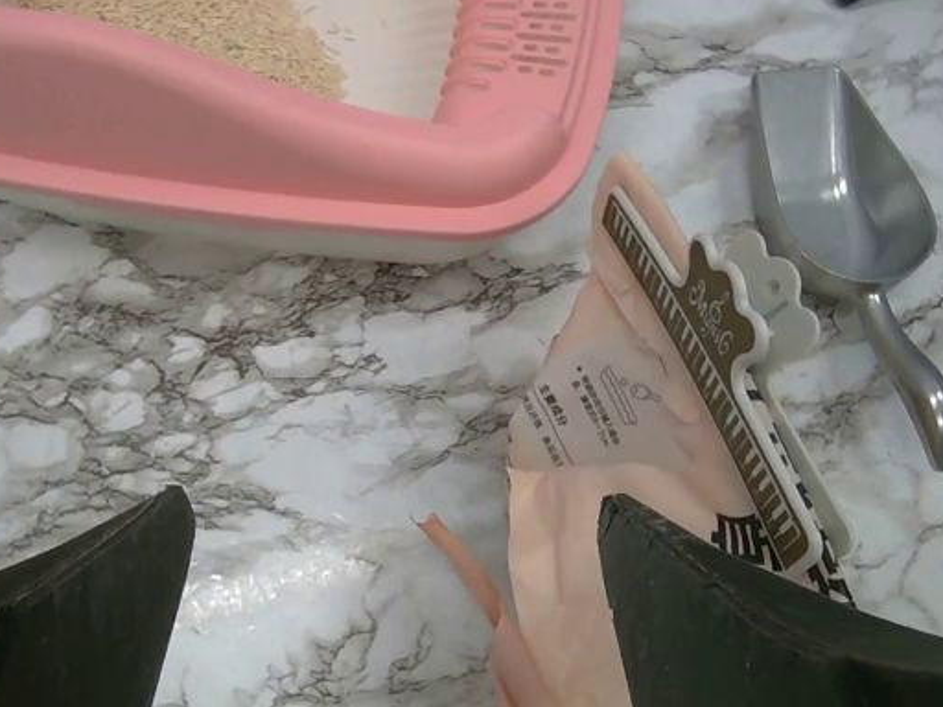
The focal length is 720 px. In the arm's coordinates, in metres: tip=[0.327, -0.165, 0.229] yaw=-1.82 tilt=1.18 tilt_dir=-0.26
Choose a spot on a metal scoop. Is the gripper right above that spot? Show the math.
Metal scoop: at (842, 205)
Where the gripper would land: (392, 590)
Offset right in the image ≈ 0.255 m
Offset up in the image ≈ 0.215 m
Image right, in the arm's axes = (cos(yaw), sin(yaw)) = (cos(-1.82), sin(-1.82)) = (-0.247, -0.969)
Image up, in the arm's axes = (-sin(yaw), cos(yaw)) = (0.969, -0.247)
Move = offset right × image right + offset up × image up = 0.255 × (-0.247, -0.969) + 0.215 × (0.969, -0.247) = (0.145, -0.300) m
Goal = tip + move = (0.327, -0.165) + (0.145, -0.300) = (0.472, -0.465) m
Distance to move = √(0.145² + (-0.300)²) = 0.333 m
Lined up (within 0.02 m)? 0.333 ≥ 0.02, so no
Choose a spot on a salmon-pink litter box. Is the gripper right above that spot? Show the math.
Salmon-pink litter box: at (461, 135)
Where the gripper would land: (392, 590)
Offset right in the image ≈ 0.026 m
Offset up in the image ≈ 0.177 m
Image right, in the arm's axes = (cos(yaw), sin(yaw)) = (cos(-1.82), sin(-1.82)) = (-0.247, -0.969)
Image up, in the arm's axes = (-sin(yaw), cos(yaw)) = (0.969, -0.247)
Move = offset right × image right + offset up × image up = 0.026 × (-0.247, -0.969) + 0.177 × (0.969, -0.247) = (0.165, -0.069) m
Goal = tip + move = (0.327, -0.165) + (0.165, -0.069) = (0.492, -0.234) m
Distance to move = √(0.165² + (-0.069)²) = 0.179 m
Lined up (within 0.02 m)? 0.179 ≥ 0.02, so no
